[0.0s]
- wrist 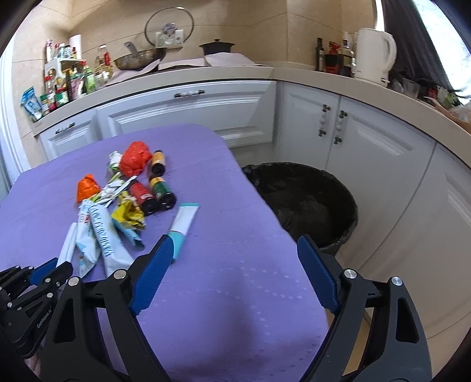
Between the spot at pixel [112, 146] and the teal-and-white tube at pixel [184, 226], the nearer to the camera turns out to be the teal-and-white tube at pixel [184, 226].
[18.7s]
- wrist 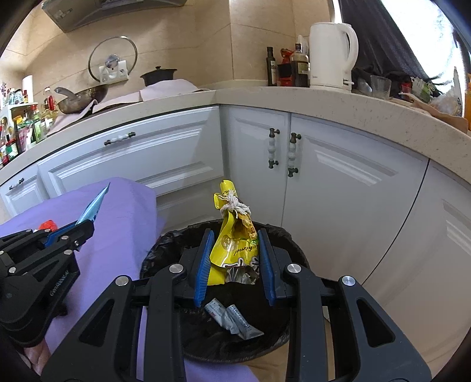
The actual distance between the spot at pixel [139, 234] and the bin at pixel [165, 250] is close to 2.5 in.
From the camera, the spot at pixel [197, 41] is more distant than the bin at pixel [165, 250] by 23.8 in.
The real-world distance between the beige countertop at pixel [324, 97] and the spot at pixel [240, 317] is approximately 18.2 in.
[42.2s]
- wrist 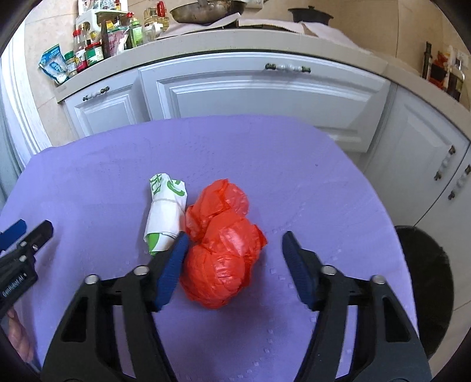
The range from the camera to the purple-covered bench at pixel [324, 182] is 7.0 in.
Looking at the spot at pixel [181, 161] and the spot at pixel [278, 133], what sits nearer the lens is the spot at pixel [181, 161].
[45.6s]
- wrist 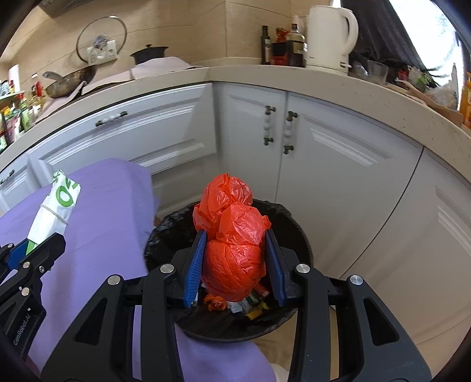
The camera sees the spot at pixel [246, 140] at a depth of 24.3 in.
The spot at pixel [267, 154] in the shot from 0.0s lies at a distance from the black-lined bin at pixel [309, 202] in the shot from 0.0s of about 22.2 in.
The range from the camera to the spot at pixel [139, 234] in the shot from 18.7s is 10.1 in.
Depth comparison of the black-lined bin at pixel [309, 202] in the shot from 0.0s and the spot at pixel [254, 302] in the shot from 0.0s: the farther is the black-lined bin at pixel [309, 202] in the shot from 0.0s.
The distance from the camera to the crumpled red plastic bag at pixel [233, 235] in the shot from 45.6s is 4.1 in.
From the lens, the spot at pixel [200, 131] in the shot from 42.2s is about 10.1 in away.
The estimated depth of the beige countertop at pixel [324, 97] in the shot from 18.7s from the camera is 11.0 in.
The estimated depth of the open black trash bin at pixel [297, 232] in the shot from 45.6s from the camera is 11.4 in.
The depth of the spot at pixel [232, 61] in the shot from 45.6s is 26.7 in.
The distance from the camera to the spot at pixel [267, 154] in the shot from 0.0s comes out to 37.9 in.
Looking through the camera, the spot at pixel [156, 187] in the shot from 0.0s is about 8.4 in away.
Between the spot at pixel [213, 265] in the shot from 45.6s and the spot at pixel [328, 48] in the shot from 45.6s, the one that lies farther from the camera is the spot at pixel [328, 48] in the shot from 45.6s.
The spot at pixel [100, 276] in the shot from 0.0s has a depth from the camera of 5.1 in.
